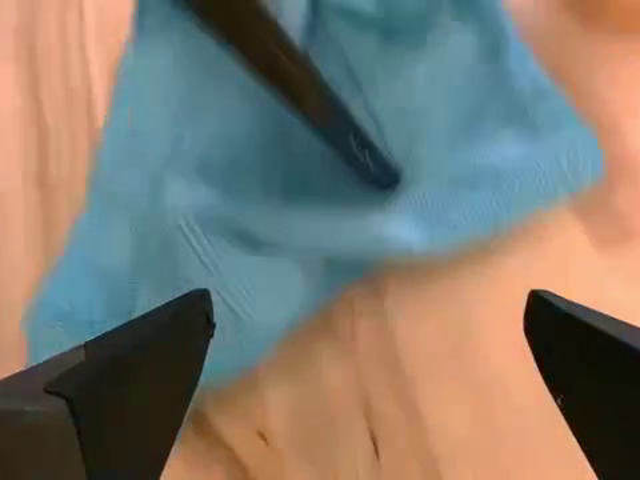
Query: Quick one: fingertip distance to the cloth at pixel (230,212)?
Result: The gap is 102 mm.
